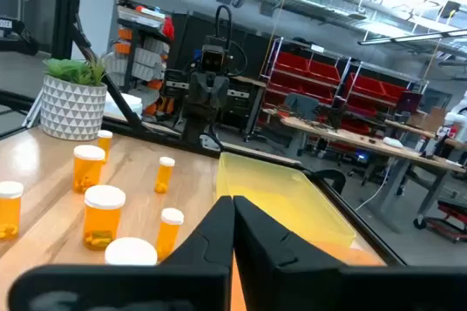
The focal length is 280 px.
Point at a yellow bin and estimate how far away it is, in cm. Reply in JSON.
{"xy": [274, 185], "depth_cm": 63.1}
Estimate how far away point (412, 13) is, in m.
4.355
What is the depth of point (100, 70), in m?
0.625
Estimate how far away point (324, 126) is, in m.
2.715
